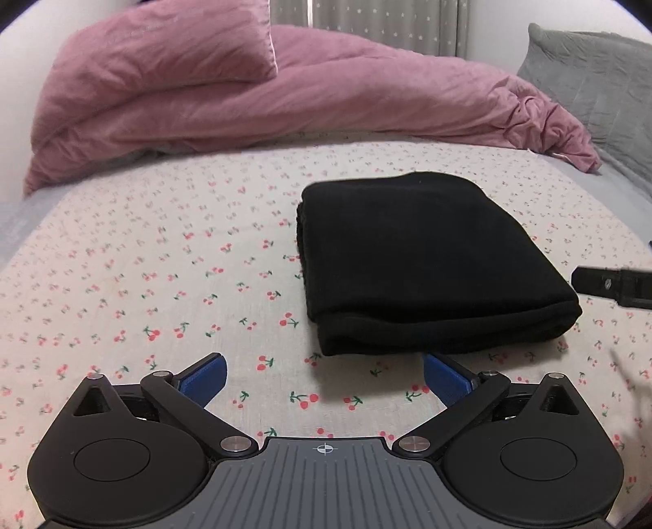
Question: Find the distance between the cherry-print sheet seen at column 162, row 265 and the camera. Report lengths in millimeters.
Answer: 296 mm.

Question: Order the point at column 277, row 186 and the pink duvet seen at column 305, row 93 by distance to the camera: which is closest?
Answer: The point at column 277, row 186.

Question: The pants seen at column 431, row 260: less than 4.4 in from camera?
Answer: No.

